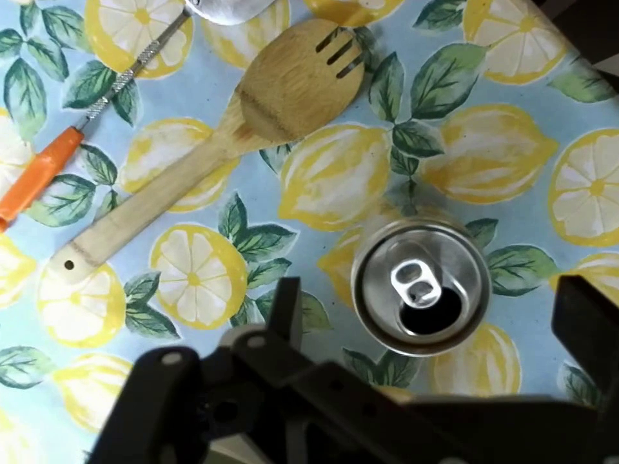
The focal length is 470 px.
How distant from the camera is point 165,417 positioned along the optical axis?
0.091 meters

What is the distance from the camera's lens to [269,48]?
1.029 ft

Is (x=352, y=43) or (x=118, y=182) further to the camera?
(x=118, y=182)

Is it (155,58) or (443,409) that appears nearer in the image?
(443,409)

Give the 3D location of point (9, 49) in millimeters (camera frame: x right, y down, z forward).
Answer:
(-212, -130, 353)

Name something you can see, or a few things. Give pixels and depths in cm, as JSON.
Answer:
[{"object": "wooden fork-spoon", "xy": [300, 80], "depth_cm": 31.6}]

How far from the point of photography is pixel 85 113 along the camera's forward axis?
0.345 meters

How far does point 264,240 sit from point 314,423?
0.860 ft

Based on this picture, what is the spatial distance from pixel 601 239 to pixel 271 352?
0.958 ft

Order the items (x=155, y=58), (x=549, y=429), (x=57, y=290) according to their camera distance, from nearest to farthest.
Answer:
(x=549, y=429)
(x=155, y=58)
(x=57, y=290)

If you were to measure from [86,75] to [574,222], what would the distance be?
356 mm

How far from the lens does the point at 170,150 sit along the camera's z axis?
1.135 feet

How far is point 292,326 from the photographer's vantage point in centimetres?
12.8

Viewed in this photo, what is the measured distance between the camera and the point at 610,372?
0.123 m

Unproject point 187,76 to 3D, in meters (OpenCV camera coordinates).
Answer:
(-0.084, -0.108, 0.336)

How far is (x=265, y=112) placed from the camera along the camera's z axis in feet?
1.056

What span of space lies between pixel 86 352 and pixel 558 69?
1.320ft

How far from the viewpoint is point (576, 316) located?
0.140 metres
